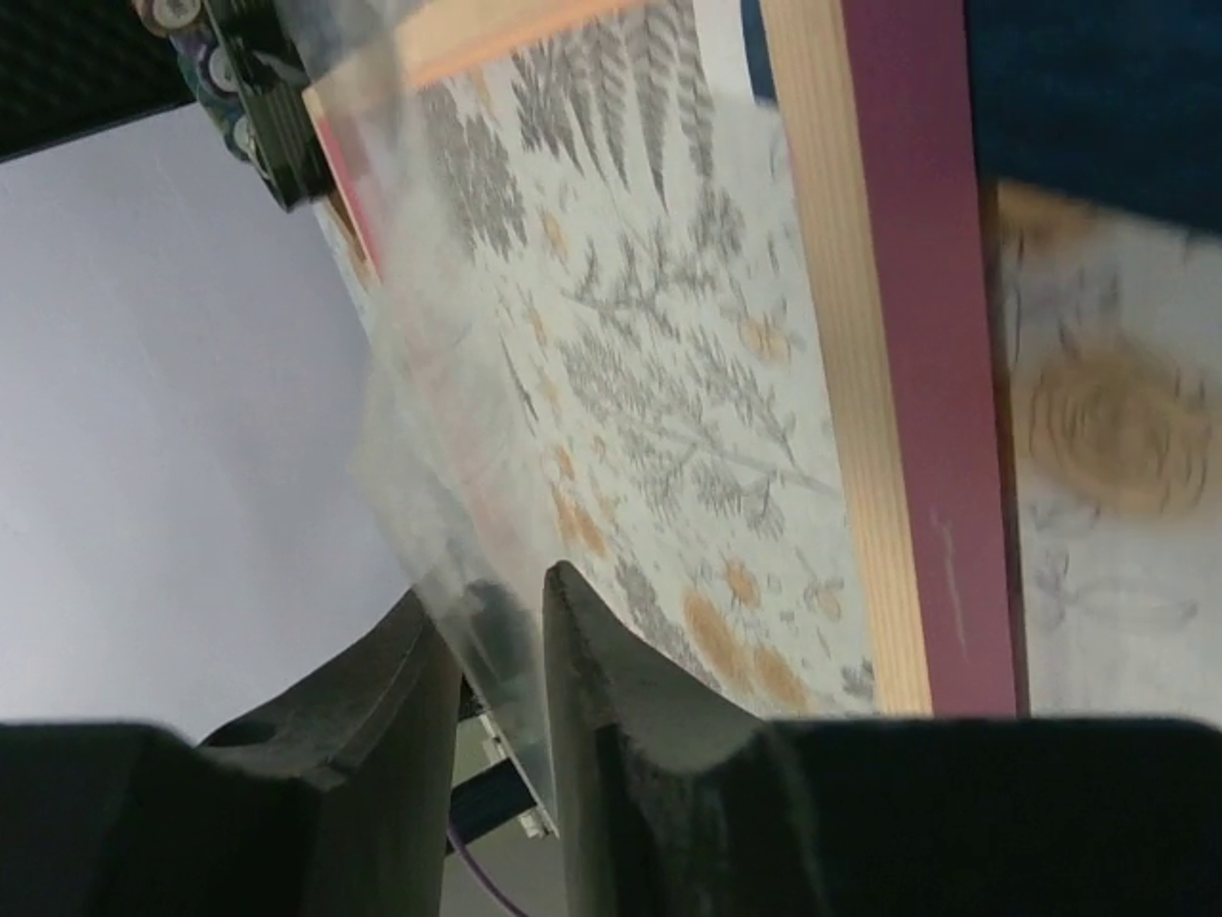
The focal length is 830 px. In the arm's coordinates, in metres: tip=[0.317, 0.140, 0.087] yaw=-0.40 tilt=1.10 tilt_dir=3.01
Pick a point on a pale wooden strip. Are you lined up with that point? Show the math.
Pale wooden strip: pixel (877, 511)
Going straight down, the gripper lands at: (872, 382)
Gap right in the picture ≈ 0.024 m
Gap up in the picture ≈ 0.009 m (as if seen from straight overhead; perspective puts the point's pixel below the landing spot)
Picture right, in the arm's axes = (cos(yaw), sin(yaw)) = (cos(-0.40), sin(-0.40)) = (0.921, -0.389)
Picture up, in the arm's axes = (-sin(yaw), cos(yaw)) = (0.389, 0.921)
Move = gap right × picture right + gap up × picture up = 0.024 × (0.921, -0.389) + 0.009 × (0.389, 0.921) = (0.026, -0.001) m
Goal = tip + move = (0.317, 0.140) + (0.026, -0.001) = (0.343, 0.139) m
Length of the move = √(0.026² + (-0.001)²) = 0.026 m
Lined up (within 0.02 m)? 0.026 ≥ 0.02, so no
